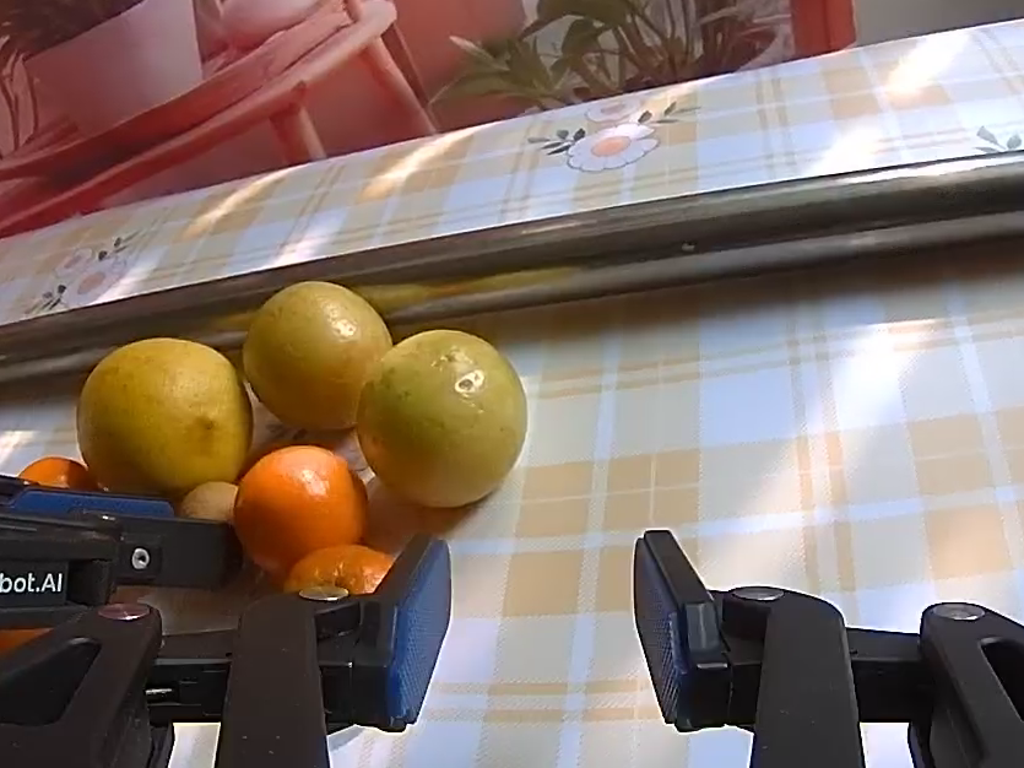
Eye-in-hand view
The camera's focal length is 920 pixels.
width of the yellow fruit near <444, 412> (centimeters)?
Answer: Approximately 4.5 centimeters.
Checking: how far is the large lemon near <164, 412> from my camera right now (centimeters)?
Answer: Looks like 25.8 centimeters.
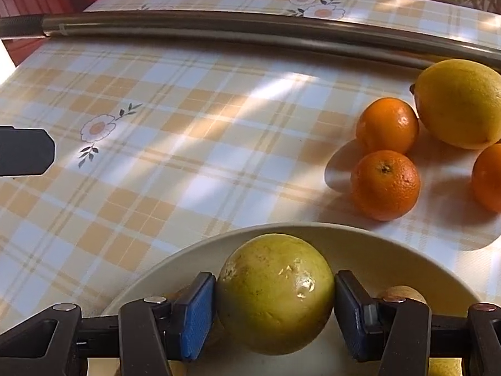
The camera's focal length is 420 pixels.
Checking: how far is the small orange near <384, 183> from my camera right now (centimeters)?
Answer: Looks like 20.6 centimeters.
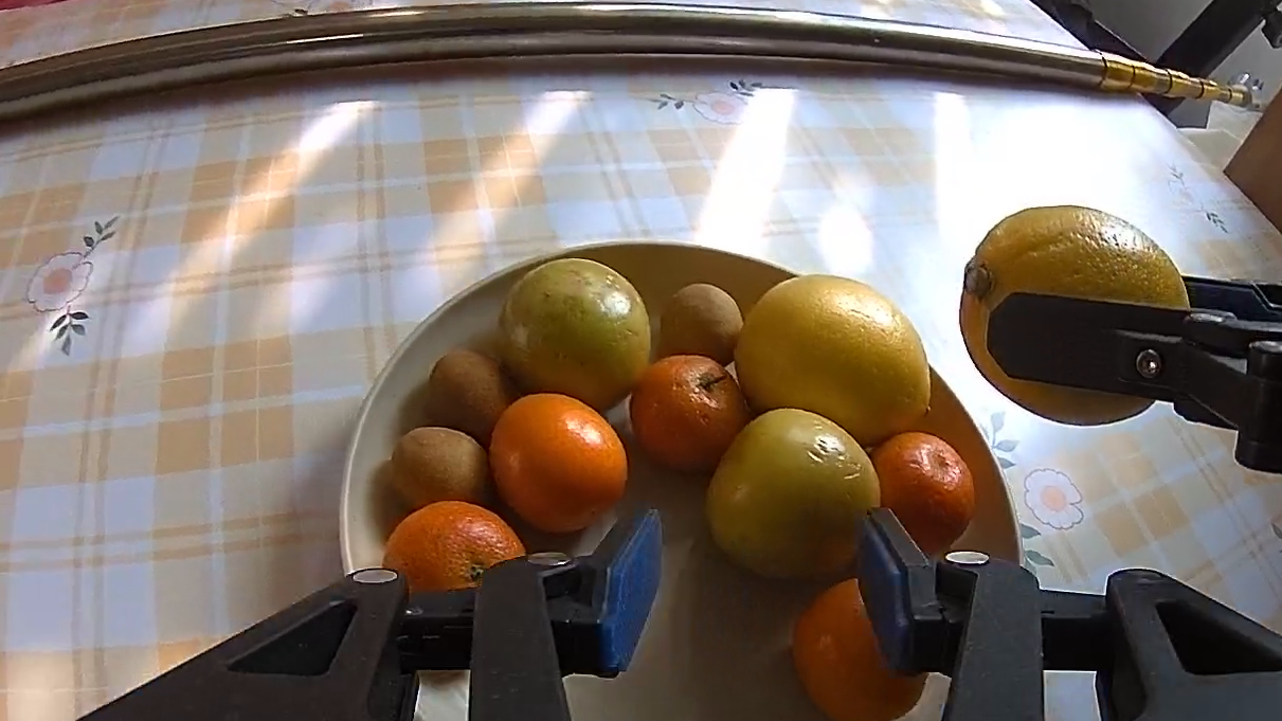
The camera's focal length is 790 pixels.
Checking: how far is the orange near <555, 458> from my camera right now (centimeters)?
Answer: Looks like 19.8 centimeters.
